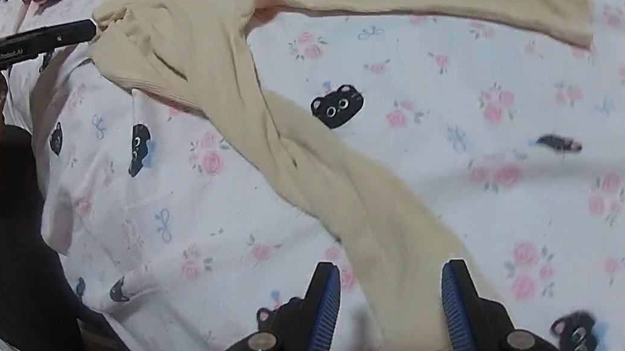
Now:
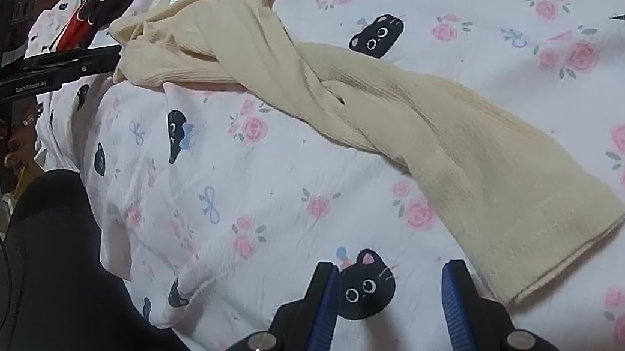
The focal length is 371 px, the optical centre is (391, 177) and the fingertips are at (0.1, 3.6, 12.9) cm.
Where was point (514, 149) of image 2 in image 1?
[430, 250]
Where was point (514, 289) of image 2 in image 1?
out of view
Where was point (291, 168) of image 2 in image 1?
[240, 211]
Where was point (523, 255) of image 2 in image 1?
[420, 334]
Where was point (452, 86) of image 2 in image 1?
[391, 179]
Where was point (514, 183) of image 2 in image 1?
[423, 280]
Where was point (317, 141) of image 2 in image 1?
[267, 191]
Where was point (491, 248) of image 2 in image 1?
[396, 322]
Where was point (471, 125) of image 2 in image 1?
[398, 222]
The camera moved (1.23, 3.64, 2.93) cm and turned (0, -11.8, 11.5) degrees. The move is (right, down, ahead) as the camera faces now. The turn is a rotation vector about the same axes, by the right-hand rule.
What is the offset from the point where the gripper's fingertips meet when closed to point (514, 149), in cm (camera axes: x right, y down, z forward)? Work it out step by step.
Same point in image 1: (430, 250)
Lens distortion: small
Corrected for the turn = (430, 250) rotated by (0, 11.8, -11.5) degrees = (524, 236)
Disparity in y = 236 - 149 = 87 px
Pixels from centre = 236 - 177 = 59 px
Depth = (focal length × move down - pixels from centre × move ahead) / disparity = (371 × 3.64 - 59 × 2.93) / 87 = (1350.44 - 172.87) / 87 = 1177.57 / 87 = 13.5 cm
Right of the camera ≈ 4.7 cm
Down from the camera ≈ -1.0 cm
Offset = (right, down, depth) - fingertips = (4.7, -1.0, 13.5) - (0.1, 3.6, 12.9) = (4.6, -4.6, 0.6) cm
Is that point where the fingertips would close? no
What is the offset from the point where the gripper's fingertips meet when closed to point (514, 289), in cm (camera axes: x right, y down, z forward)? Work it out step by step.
Same point in image 1: out of view, so can't triangulate
Depth by eye ≈ 11.6 cm
Right of the camera ≈ 4.2 cm
Down from the camera ≈ 3.8 cm
Offset = (right, down, depth) - fingertips = (4.2, 3.8, 11.6) - (0.1, 3.6, 12.9) = (4.1, 0.2, -1.3) cm
Is that point where the fingertips would close? maybe
